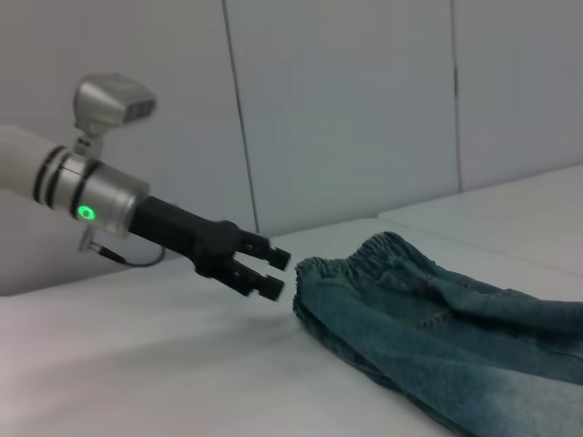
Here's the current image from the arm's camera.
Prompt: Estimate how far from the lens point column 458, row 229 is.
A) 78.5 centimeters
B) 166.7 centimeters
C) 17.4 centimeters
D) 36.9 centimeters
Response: A

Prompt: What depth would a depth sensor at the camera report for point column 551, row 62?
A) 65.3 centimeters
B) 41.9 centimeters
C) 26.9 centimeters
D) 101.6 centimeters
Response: D

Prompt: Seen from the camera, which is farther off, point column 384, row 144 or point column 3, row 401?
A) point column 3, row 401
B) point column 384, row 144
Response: B

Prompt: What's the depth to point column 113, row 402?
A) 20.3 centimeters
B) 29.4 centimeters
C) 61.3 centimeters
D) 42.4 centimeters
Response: D

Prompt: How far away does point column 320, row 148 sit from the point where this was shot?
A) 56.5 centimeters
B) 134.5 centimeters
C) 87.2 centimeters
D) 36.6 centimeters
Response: C

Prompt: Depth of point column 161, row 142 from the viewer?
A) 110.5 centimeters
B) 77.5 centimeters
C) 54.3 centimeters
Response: B

